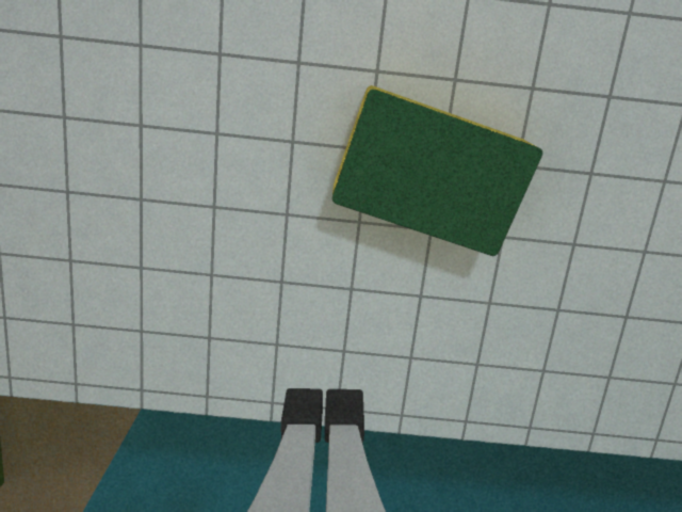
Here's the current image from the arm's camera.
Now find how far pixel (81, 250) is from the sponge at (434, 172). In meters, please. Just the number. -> 0.237
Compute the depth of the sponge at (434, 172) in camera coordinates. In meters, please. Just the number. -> 0.350
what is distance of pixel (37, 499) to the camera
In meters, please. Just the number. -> 1.592
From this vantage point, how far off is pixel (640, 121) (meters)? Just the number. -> 0.375
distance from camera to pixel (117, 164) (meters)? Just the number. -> 0.388
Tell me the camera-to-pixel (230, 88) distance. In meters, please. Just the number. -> 0.372
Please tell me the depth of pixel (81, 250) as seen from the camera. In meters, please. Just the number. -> 0.407
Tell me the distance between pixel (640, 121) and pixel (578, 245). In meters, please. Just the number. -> 0.085
